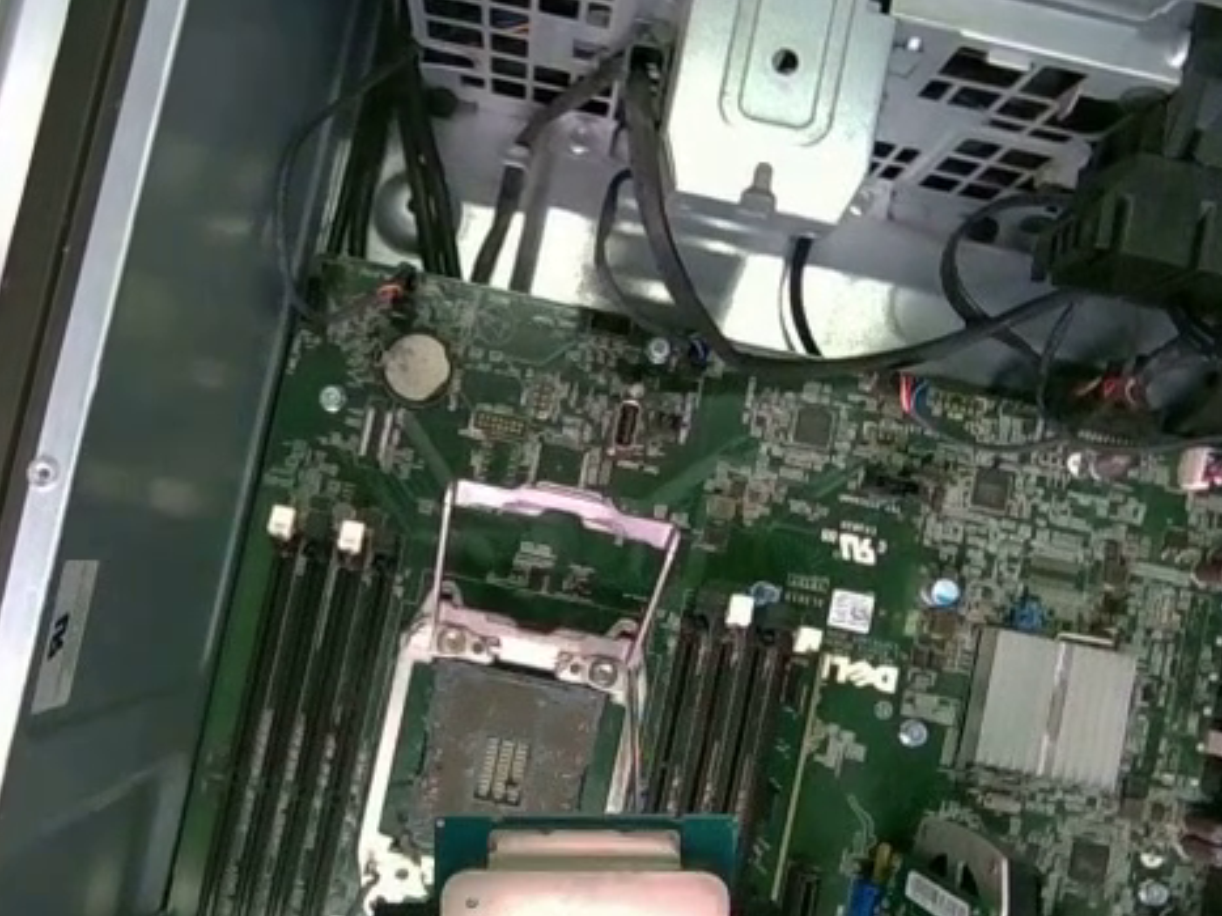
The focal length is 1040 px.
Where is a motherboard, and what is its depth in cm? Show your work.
Position in the image: (571, 563)
Opposite edges: (228, 635), (1212, 699)
Span in the image = √((1212 - 228)² + (699 - 635)²) = 986 px
True span ≈ 30.2 cm
Distance = focal length · true span / span in the image = 1040 · 30.2 / 986 = 31.9 cm
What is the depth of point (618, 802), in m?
0.311
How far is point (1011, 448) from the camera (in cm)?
31.9
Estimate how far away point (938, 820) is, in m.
0.286
